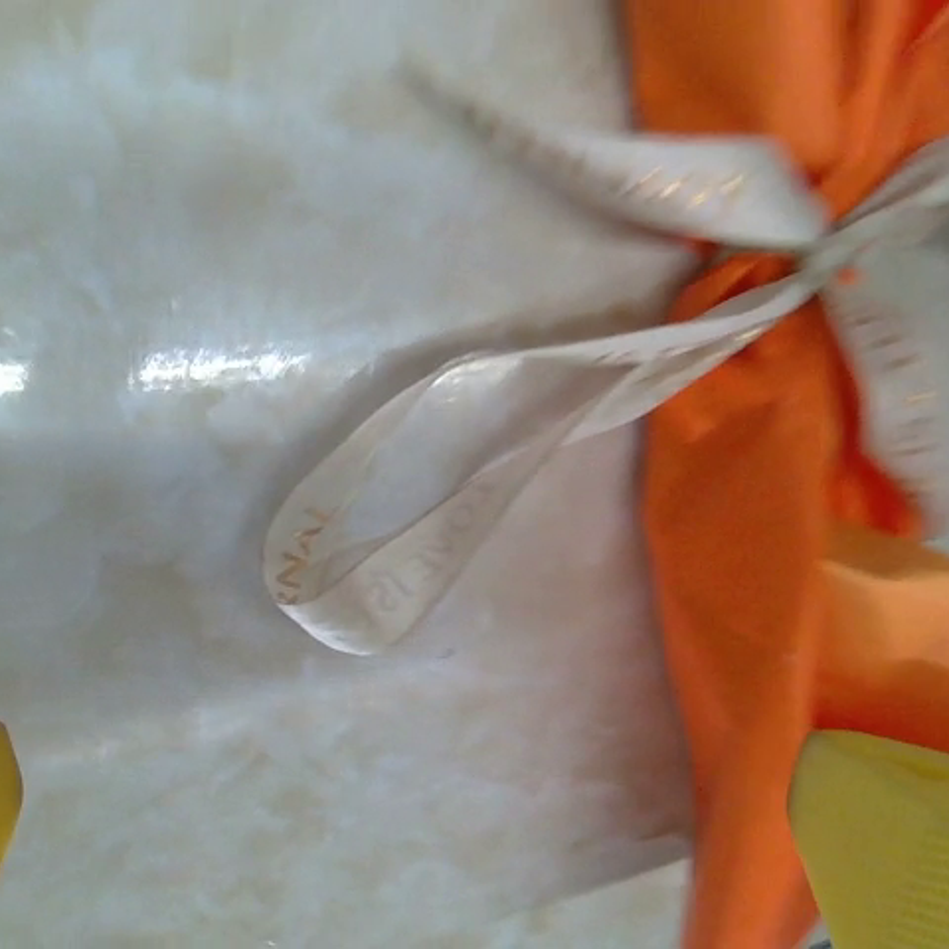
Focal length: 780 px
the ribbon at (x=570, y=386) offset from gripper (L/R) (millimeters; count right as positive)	51
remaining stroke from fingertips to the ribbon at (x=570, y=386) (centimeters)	16.0
